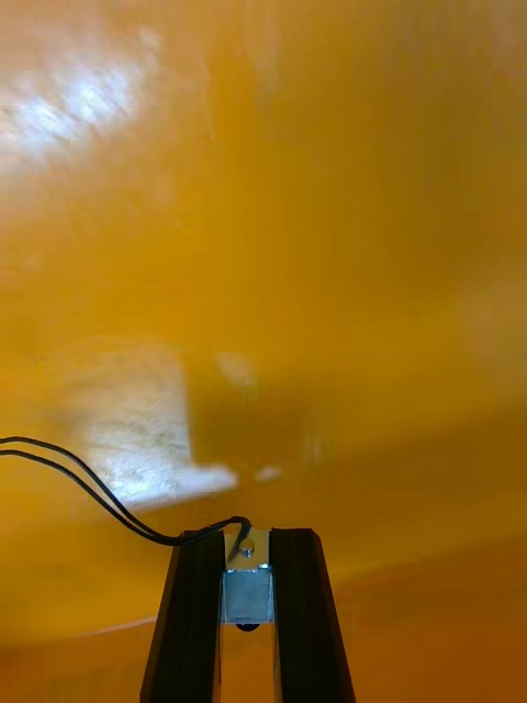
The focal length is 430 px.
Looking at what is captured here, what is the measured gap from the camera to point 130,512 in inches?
4.66

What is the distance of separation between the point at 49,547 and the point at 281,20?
0.141 metres

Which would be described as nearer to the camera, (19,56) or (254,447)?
(19,56)

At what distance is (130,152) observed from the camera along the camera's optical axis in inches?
3.04

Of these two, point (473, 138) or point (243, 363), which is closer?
point (473, 138)

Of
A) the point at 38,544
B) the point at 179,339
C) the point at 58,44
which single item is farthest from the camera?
the point at 38,544

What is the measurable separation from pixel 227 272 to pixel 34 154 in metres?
0.041

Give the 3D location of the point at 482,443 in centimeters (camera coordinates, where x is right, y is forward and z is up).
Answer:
(5.9, 10.9, -2.6)

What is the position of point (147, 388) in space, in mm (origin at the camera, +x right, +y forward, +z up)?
(-24, 100, -11)

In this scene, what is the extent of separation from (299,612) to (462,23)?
109 mm

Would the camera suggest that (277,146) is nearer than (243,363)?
Yes

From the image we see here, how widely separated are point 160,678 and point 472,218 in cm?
9.9

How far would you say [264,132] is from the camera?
2.99 inches

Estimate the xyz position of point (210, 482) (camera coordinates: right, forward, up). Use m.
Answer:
(-0.011, 0.114, -0.037)

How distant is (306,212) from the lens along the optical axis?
0.271 ft

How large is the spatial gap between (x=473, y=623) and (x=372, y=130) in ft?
0.421

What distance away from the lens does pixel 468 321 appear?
94mm

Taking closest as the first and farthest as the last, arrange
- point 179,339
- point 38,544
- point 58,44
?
point 58,44
point 179,339
point 38,544

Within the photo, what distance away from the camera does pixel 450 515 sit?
12.1 cm

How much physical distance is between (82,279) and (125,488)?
0.190ft

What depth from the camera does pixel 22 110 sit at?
7.4 centimetres

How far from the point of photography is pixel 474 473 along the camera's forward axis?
114 mm

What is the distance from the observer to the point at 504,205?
8.2 centimetres
